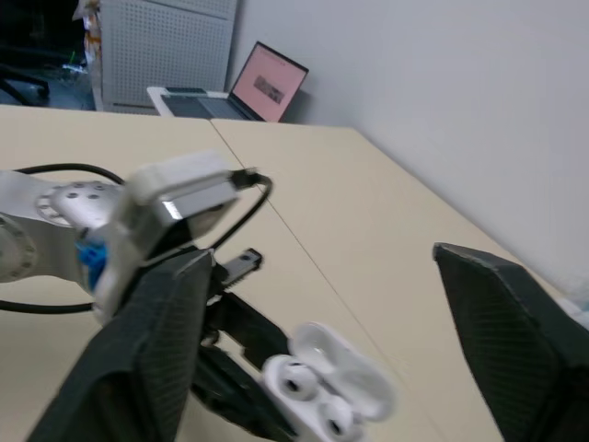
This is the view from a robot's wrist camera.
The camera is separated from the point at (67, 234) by 20.6 centimetres.
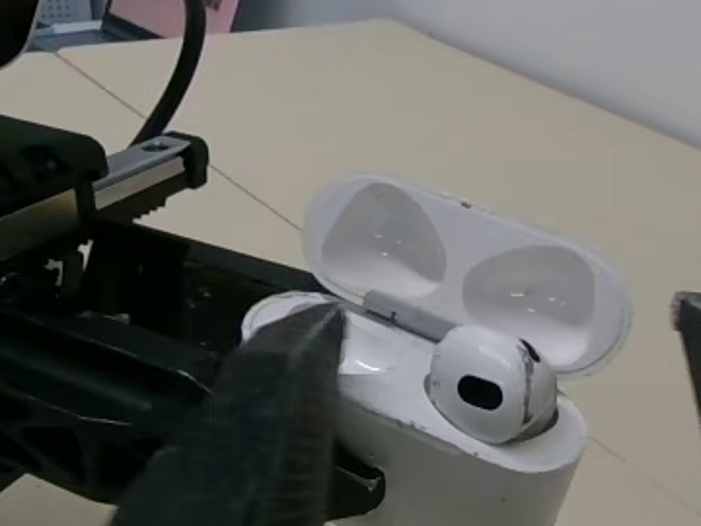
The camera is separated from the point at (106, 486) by 11.0 centimetres.
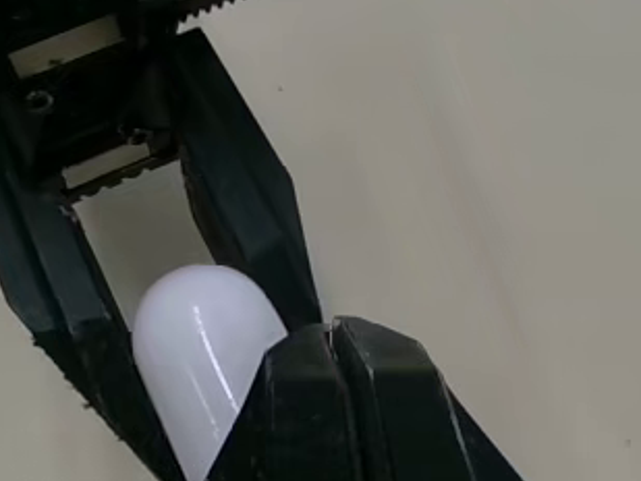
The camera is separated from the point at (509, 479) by 6.9 centimetres.
